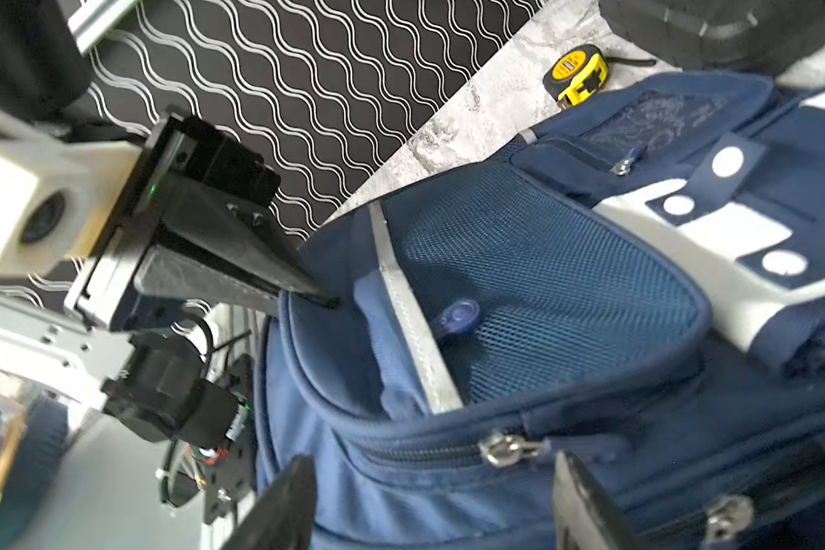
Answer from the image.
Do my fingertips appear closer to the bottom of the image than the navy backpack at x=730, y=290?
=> Yes.
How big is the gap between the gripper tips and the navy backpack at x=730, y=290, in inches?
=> Something like 6.2 inches.
